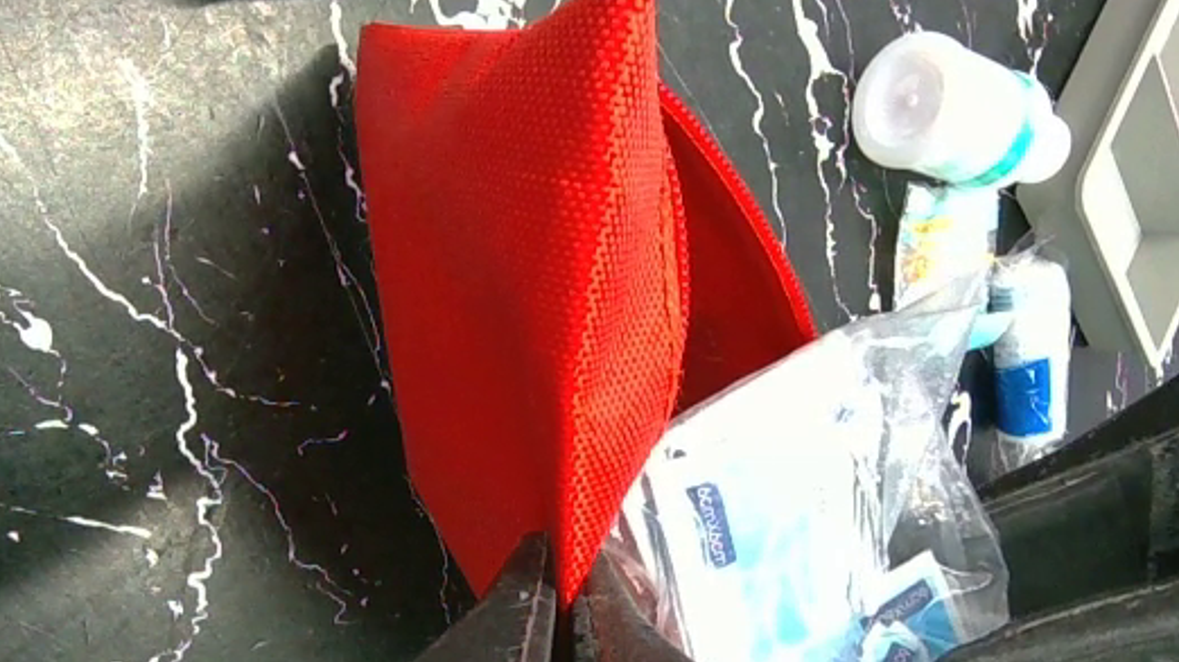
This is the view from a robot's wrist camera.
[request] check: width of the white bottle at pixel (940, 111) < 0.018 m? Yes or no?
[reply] No
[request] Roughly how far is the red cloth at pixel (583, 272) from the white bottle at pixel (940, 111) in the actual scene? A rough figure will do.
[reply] About 0.25 m apart.
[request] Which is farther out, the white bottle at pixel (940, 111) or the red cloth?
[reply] I think the white bottle.
